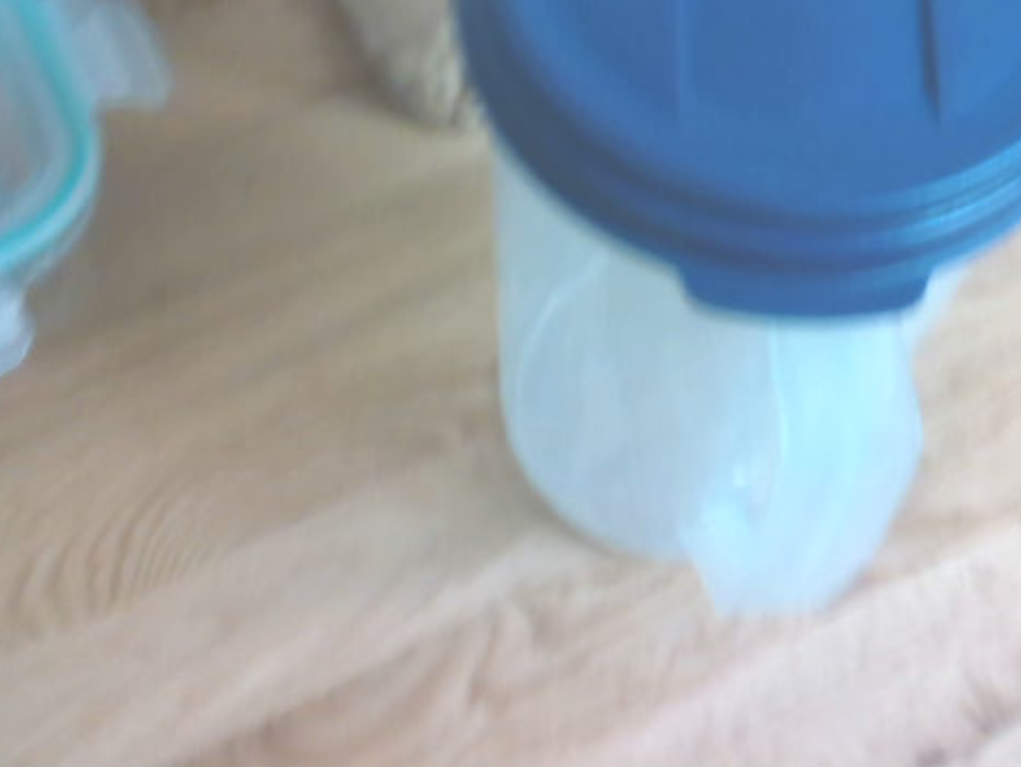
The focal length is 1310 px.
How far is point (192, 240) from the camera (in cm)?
46.3
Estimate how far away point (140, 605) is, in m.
0.401
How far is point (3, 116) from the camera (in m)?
0.416
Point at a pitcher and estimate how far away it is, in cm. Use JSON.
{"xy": [735, 409], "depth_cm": 32.5}
